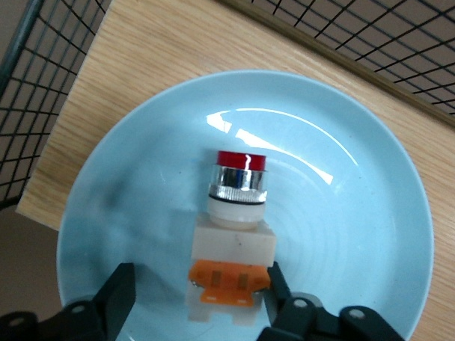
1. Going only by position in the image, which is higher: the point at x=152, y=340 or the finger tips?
the finger tips
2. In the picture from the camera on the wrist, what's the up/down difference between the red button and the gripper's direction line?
up: 6.6 cm
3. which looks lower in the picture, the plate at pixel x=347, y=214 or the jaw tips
the jaw tips
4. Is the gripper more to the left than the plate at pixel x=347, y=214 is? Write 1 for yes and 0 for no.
1
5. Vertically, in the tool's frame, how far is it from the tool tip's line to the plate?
up: 3.4 cm
